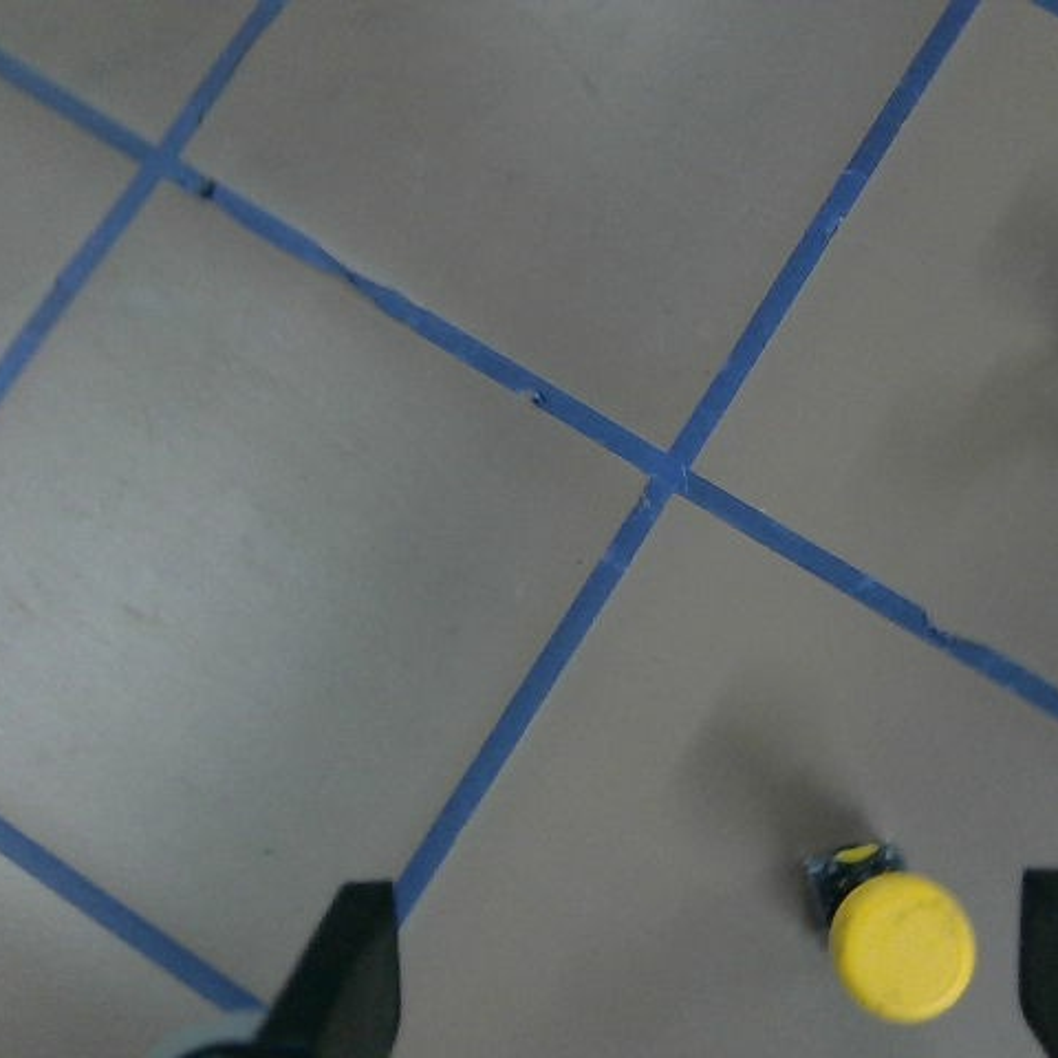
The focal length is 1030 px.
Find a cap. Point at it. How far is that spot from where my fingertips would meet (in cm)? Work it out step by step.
Where the fingertips would meet: pixel (701, 898), depth: about 16.0 cm
Cap: pixel (902, 935), depth: about 27.9 cm
Forward = object depth - fingertip depth = 27.9 - 16.0 = 11.9 cm
Right of the fingertips: about 6.4 cm
Down from the fingertips: about 5.3 cm
Distance = sqrt(forward^2 + right^2 + down^2) = sqrt(11.9^2 + 6.4^2 + 5.3^2) = 14.5 cm
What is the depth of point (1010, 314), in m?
0.381
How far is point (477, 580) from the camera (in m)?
0.376
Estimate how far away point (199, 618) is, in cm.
38.0
